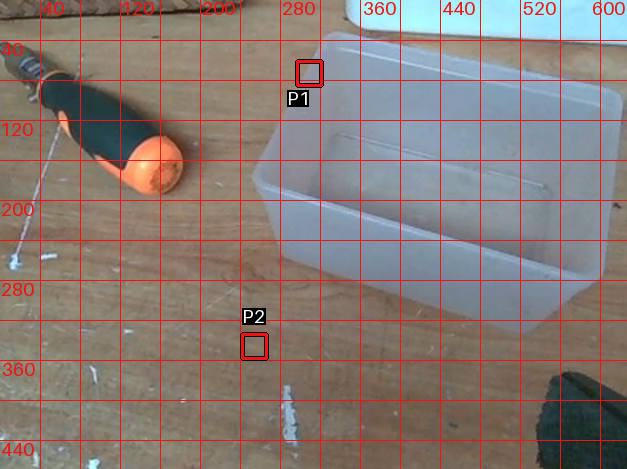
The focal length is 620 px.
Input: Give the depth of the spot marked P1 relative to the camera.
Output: 12.1 inches
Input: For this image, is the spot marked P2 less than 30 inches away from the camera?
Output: Yep
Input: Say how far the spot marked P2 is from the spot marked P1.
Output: 5.4 inches
